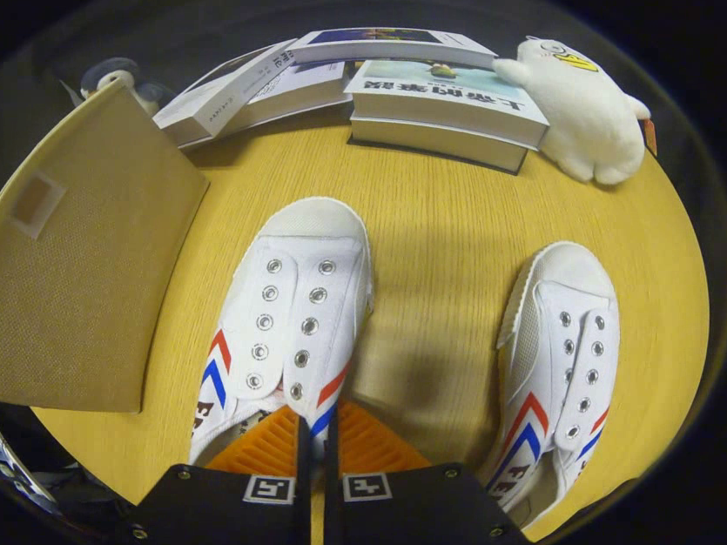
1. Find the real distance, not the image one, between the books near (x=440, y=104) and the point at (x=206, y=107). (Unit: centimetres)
Just about 21.0 cm.
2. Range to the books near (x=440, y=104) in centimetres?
18.5 cm, roughly.
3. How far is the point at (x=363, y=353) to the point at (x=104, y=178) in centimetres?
approx 23.5 cm
